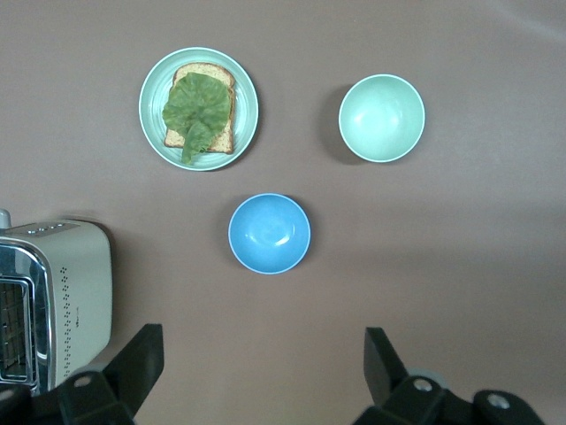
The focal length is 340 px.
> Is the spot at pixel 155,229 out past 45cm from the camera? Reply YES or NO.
YES
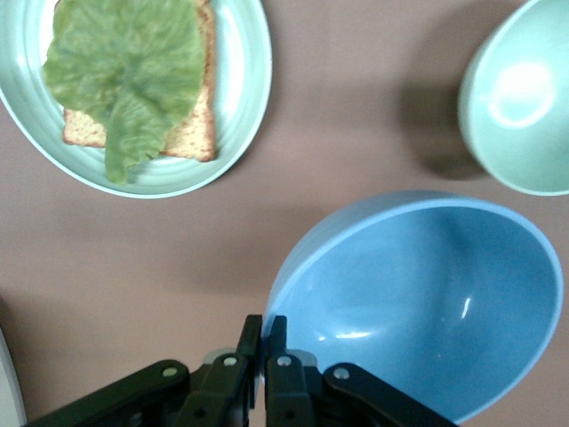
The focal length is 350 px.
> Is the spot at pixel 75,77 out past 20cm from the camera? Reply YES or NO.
YES
